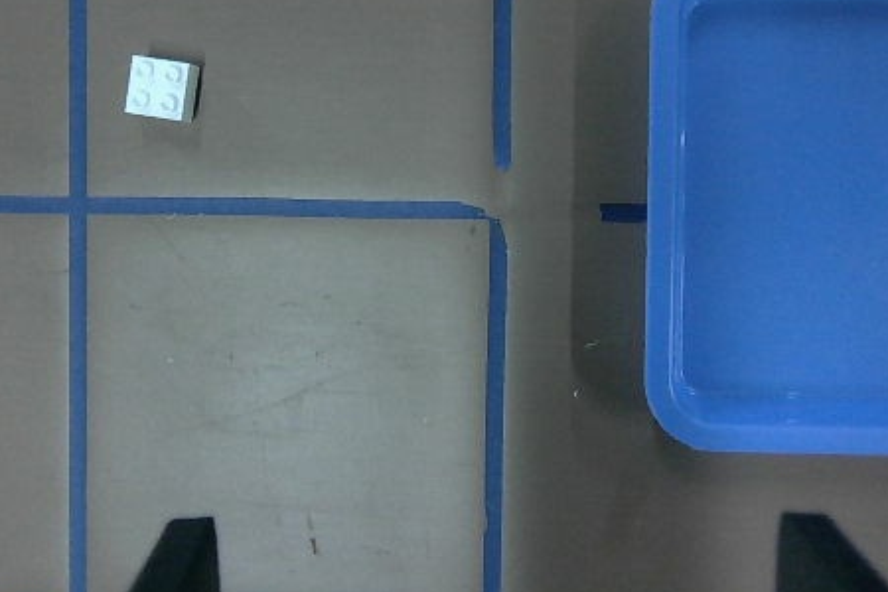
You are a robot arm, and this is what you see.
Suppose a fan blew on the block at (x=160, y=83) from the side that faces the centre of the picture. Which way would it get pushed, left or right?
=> left
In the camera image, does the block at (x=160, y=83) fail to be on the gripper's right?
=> yes
